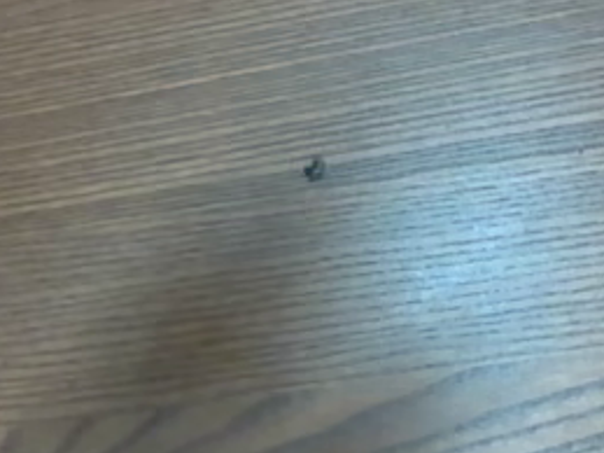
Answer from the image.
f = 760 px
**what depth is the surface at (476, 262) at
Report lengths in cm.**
31.1 cm

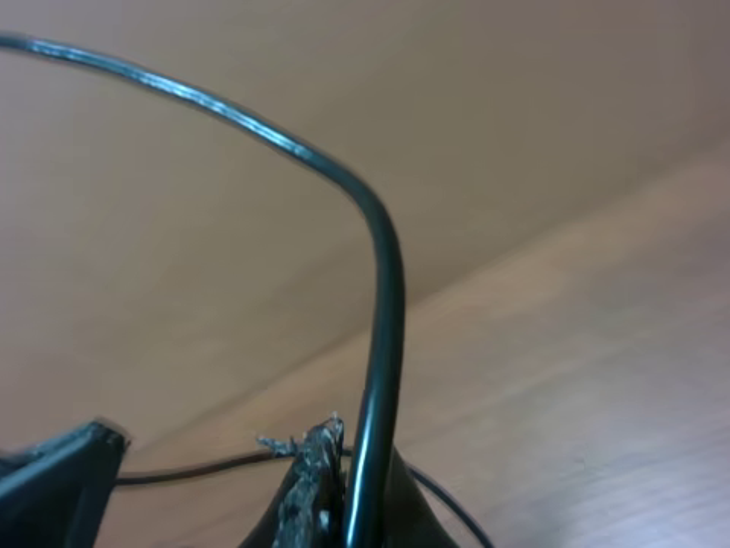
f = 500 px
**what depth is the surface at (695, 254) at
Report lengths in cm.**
45.5 cm

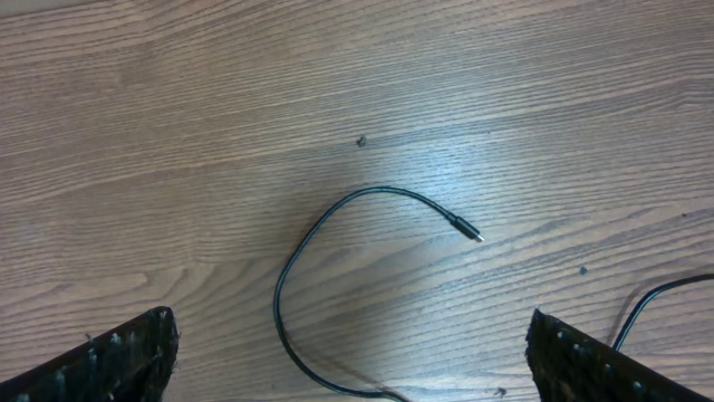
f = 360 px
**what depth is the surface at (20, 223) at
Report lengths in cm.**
33.5 cm

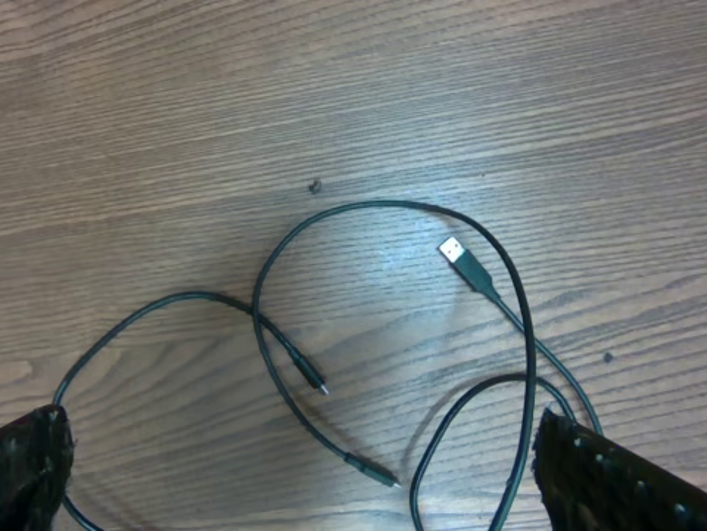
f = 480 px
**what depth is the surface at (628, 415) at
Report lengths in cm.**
32.0 cm

